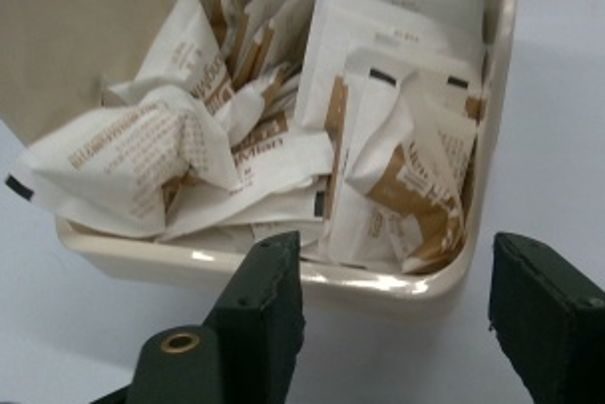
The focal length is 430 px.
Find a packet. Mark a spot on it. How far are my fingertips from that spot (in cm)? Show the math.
Where the fingertips would meet: at (395, 263), depth ≈ 11.2 cm
Packet: at (94, 174), depth ≈ 12.0 cm
Forward = object depth - fingertip depth = 12.0 - 11.2 = 0.8 cm
Right of the fingertips ≈ -8.3 cm
Down from the fingertips ≈ -2.4 cm
Distance = √(forward² + right² + down²) = √(0.8² + (-8.3)² + (-2.4)²) = 8.7 cm
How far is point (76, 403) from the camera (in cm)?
16.3
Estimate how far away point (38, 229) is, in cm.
22.9
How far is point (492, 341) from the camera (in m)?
0.15
